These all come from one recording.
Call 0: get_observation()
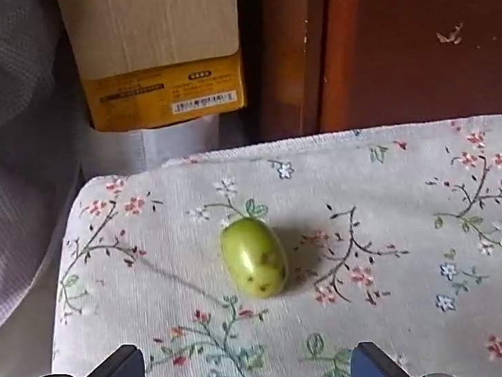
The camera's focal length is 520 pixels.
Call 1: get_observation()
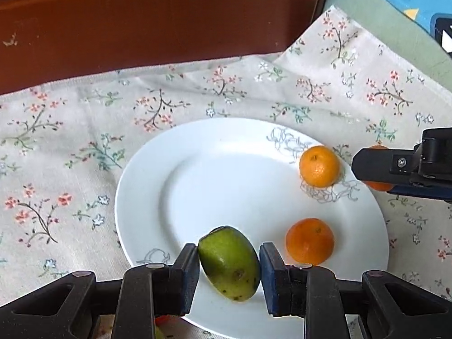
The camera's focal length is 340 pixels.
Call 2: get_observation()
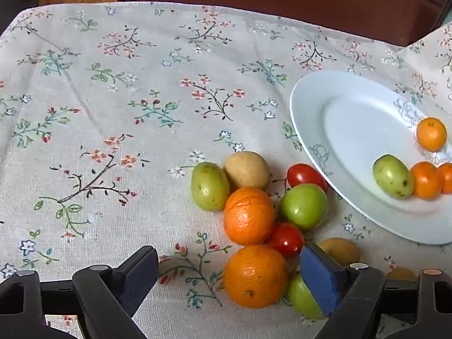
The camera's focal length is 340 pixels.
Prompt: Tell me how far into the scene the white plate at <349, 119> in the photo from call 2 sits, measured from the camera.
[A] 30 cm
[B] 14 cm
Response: [A] 30 cm

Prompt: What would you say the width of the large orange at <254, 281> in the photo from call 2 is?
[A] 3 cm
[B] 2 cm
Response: [A] 3 cm

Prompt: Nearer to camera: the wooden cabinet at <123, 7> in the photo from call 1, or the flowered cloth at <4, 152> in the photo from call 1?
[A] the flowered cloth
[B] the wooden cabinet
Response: [A] the flowered cloth

